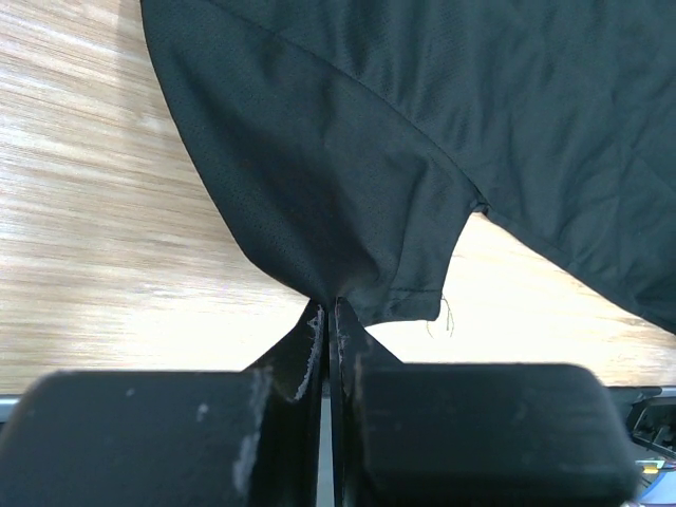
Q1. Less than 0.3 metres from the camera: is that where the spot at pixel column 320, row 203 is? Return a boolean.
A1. true

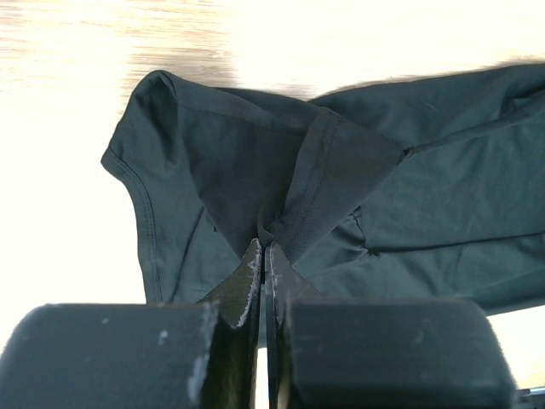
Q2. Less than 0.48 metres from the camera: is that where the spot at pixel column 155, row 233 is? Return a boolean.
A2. true

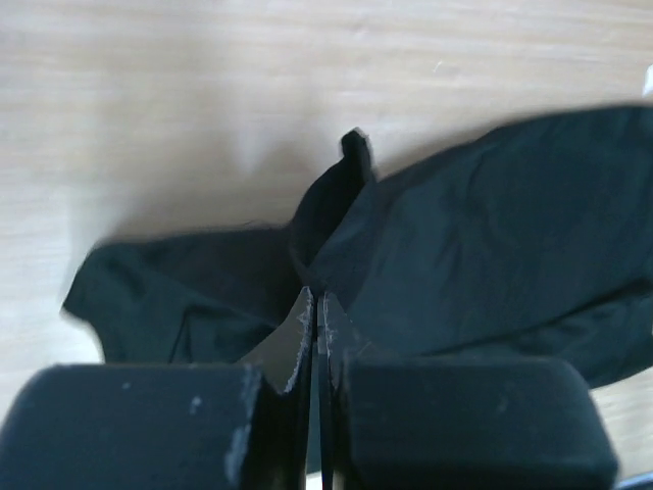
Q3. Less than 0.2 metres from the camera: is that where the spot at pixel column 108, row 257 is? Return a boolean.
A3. false

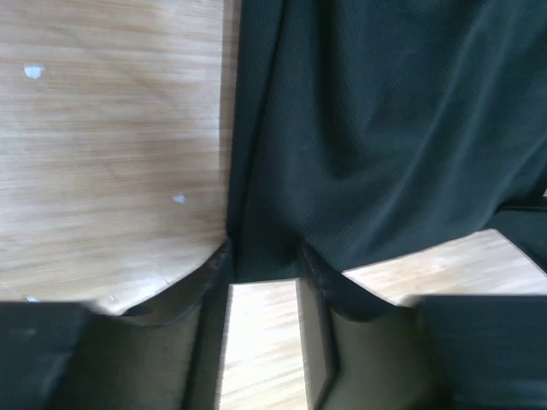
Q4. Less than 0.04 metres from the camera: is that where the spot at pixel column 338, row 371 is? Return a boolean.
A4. false

